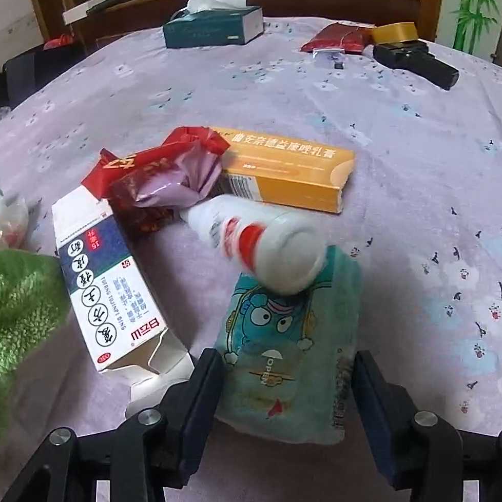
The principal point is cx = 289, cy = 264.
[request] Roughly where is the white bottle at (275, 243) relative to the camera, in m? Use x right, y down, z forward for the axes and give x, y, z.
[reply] (-0.003, -0.011, 0.111)
